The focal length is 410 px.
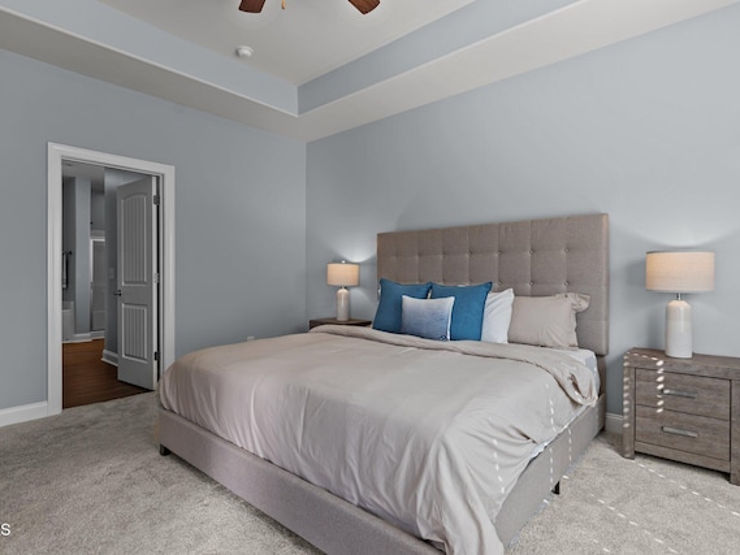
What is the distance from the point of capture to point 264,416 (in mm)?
1849

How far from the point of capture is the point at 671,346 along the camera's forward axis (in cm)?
240

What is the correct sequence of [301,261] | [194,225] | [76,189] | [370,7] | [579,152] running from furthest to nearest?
[76,189], [301,261], [194,225], [579,152], [370,7]

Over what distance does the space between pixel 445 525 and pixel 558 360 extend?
4.29 feet

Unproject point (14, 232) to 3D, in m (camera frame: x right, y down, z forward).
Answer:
(-2.67, -0.34, 3.21)

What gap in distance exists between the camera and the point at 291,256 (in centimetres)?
511

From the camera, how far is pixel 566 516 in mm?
1839

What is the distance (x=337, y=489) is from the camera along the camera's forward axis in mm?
1538

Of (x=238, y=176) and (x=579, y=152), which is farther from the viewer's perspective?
(x=238, y=176)

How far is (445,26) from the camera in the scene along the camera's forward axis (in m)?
3.08

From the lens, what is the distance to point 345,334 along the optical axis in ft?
10.1

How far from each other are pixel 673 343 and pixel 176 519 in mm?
2794

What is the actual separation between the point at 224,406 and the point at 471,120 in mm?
3029

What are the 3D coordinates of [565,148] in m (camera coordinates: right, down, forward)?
(1.49, -0.98, 3.11)

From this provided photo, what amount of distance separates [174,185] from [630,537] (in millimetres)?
4316

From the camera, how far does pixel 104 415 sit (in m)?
3.32

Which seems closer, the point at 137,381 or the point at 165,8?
the point at 165,8

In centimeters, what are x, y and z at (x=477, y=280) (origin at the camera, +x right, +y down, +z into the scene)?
(91, 2, 346)

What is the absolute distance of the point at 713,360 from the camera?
231 centimetres

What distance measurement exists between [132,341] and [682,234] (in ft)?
16.2

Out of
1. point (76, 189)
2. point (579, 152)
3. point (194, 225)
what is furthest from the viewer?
point (76, 189)

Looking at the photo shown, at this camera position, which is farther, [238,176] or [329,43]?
[238,176]

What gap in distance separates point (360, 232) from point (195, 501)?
122 inches
